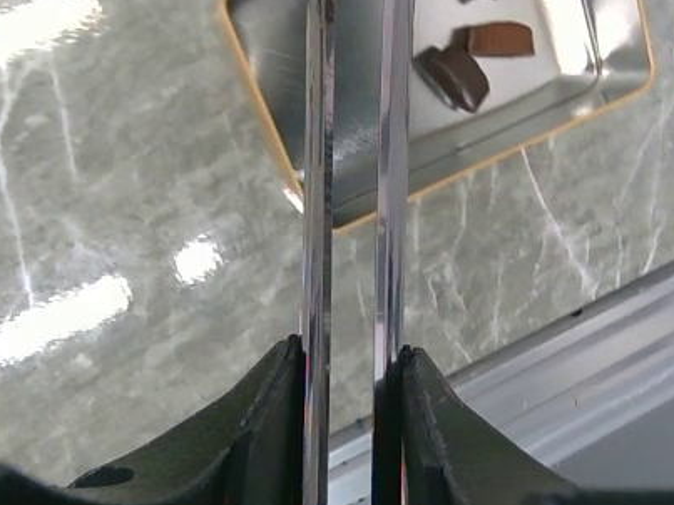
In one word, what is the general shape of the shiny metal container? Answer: Rectangular
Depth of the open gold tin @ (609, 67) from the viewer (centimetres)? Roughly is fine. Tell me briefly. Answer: Looks like 36 centimetres.
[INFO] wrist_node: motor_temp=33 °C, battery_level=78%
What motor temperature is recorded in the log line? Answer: 33 °C
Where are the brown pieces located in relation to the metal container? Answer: Inside the metal container
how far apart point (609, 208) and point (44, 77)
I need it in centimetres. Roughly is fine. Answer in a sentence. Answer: I get 31 centimetres.
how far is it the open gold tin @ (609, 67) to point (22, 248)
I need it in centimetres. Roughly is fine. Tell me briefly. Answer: approx 32 centimetres
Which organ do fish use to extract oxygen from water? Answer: Fish use their gills to extract oxygen from water.
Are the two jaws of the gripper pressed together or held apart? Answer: The two jaws of the gripper are held apart.
